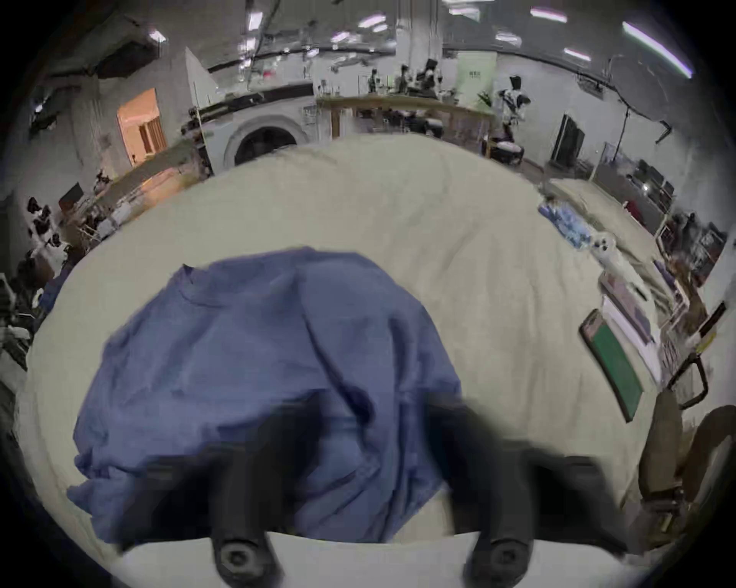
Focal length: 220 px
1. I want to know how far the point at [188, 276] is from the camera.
15.9cm
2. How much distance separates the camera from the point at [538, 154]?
266.5cm
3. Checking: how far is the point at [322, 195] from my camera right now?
36.0cm
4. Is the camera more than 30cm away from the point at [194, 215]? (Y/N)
Y
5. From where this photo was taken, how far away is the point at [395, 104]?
93.6cm
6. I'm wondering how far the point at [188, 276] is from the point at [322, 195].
27.2cm
